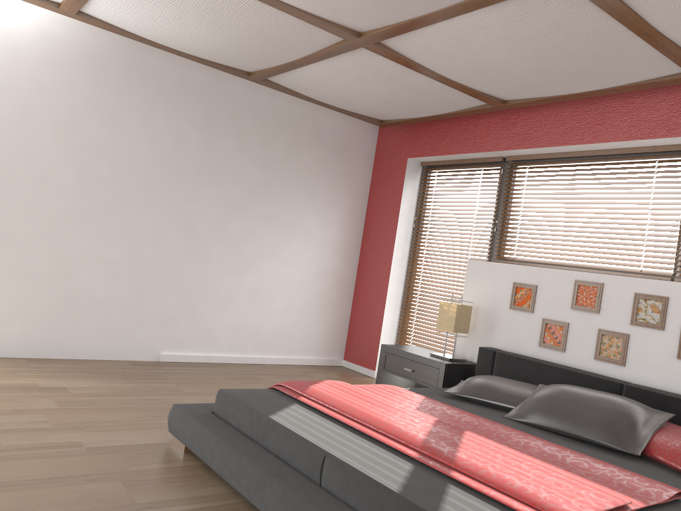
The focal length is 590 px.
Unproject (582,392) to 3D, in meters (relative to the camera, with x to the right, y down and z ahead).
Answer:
(1.28, 0.72, 3.12)

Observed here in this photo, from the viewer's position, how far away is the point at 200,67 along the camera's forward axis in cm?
483

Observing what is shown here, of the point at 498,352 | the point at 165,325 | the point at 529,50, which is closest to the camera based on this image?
the point at 529,50

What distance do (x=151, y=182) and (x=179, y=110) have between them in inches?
24.9

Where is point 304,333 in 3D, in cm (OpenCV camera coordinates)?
(-34, 74, 566)

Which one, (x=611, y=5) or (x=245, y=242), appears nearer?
(x=611, y=5)

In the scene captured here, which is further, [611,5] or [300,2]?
[300,2]

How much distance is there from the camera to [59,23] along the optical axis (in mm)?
4184

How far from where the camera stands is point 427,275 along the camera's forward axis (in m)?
5.46

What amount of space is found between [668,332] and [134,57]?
415 cm

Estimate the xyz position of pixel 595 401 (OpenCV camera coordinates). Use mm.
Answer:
(1304, 746, 3015)

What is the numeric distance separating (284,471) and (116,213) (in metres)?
2.96

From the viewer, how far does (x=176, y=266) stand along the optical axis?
15.9ft

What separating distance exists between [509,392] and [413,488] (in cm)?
169

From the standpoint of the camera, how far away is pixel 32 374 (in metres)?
3.81

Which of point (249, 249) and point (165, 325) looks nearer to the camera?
point (165, 325)

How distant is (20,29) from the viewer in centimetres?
405

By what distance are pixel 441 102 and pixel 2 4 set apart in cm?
315

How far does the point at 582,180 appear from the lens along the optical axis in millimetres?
4315

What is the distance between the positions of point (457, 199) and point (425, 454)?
3.44 metres

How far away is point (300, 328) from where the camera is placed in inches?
221

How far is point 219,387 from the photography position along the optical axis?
13.9ft

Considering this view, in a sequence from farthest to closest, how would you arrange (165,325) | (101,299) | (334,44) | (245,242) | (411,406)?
(245,242)
(165,325)
(101,299)
(334,44)
(411,406)
